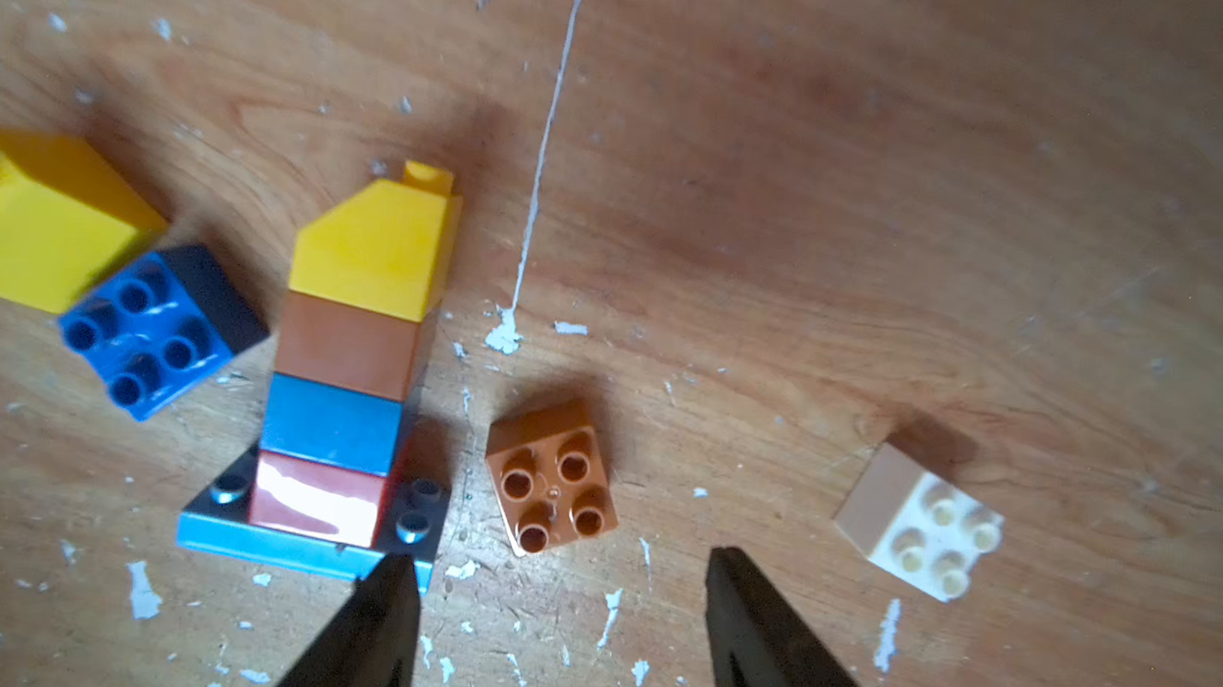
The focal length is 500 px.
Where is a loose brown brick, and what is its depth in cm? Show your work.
Location: (551, 477)
Edges: (496, 492), (603, 462)
Size in pixels = sqrt((603 - 496)**2 + (492 - 462)**2) = 111 px
Real size ~ 3.1 cm
Distance = focal length * real size / size in pixels = 500 * 3.1 / 111 = 14.0 cm
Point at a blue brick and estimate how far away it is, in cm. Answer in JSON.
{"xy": [161, 329], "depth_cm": 13.2}
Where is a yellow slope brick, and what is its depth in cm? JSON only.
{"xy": [17, 211], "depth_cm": 11.8}
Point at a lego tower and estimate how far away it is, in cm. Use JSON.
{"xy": [345, 366], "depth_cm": 12.3}
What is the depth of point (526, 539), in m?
0.146
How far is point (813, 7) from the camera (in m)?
0.146
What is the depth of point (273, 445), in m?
0.126
